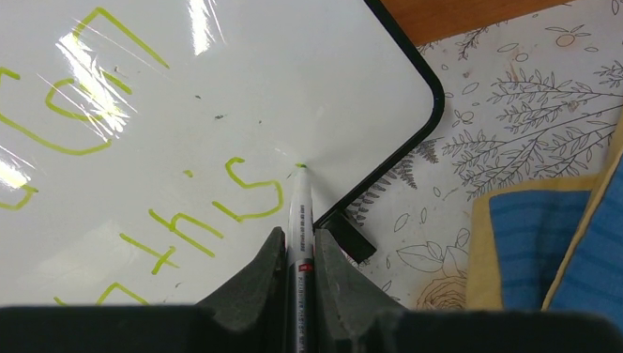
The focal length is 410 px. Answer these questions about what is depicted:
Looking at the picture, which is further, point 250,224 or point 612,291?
point 250,224

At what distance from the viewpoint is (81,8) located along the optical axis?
0.174 m

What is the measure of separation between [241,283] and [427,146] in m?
0.175

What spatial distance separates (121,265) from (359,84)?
0.527 feet

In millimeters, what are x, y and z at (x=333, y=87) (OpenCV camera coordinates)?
(11, -43, 199)

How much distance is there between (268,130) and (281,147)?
0.011 metres

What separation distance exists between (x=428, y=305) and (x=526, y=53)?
6.00 inches

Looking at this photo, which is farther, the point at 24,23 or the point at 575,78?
the point at 575,78

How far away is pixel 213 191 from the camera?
21.1 cm

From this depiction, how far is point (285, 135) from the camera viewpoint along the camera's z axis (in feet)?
0.670

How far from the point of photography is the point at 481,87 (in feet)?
0.785

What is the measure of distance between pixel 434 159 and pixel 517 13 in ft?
0.332

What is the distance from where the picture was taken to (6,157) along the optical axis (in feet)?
0.635

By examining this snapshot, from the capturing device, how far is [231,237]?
0.722 feet

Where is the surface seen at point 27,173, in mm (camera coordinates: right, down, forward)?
(-141, -2, 198)

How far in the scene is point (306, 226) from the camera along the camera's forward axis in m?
0.147

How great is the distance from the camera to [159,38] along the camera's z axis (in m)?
0.182

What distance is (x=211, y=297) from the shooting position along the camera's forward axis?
0.280 ft

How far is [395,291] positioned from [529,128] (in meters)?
0.112

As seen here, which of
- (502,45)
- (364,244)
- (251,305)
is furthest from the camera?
(502,45)

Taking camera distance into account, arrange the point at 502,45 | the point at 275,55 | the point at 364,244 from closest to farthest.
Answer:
the point at 275,55 → the point at 364,244 → the point at 502,45

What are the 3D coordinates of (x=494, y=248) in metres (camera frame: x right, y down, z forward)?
(0.082, 0.032, 0.182)

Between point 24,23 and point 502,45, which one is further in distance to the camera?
point 502,45
